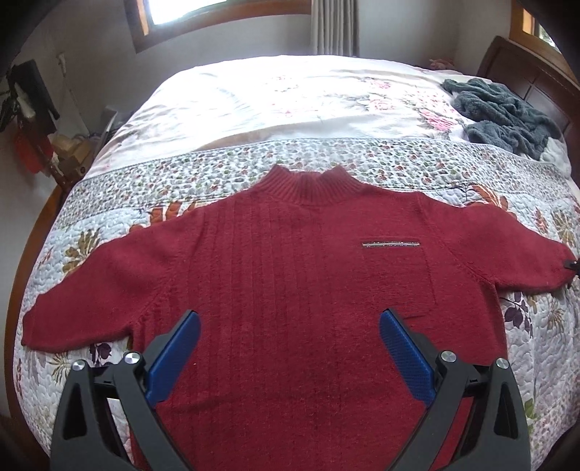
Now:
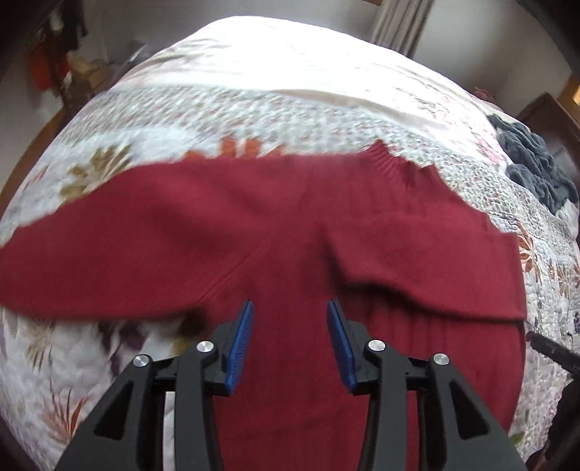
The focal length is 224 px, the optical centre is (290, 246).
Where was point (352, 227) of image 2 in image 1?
[233, 255]
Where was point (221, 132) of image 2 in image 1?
[155, 202]
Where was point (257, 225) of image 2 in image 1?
[167, 270]
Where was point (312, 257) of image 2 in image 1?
[199, 285]
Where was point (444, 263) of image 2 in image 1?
[337, 264]
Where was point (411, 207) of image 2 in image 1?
[301, 219]
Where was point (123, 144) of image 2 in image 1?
[96, 226]
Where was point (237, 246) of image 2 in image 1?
[155, 286]
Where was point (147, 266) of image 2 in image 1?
[110, 306]
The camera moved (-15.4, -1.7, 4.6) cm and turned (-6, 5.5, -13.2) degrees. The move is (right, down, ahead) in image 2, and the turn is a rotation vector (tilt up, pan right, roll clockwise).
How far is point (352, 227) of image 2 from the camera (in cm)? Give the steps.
In image 1: (233, 255)
Lens distortion: small
Corrected for the turn = (233, 255) rotated by (6, -5.5, 13.2) degrees = (211, 215)
Parallax in x = 211 - 352 = -141 px
Pixels from centre = 211 - 290 = -79 px
Depth = (focal length * move right - pixels from centre * move ahead) / parallax = (224 * (-15.4) - (-79) * 4.6) / (-141) = (-3449.6 - (-363.4)) / (-141) = -3086.2 / (-141) = 21.9 cm
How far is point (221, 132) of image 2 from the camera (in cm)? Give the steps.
In image 1: (155, 202)
Lens distortion: too large to triangulate
Estimated depth ~ 25.7 cm
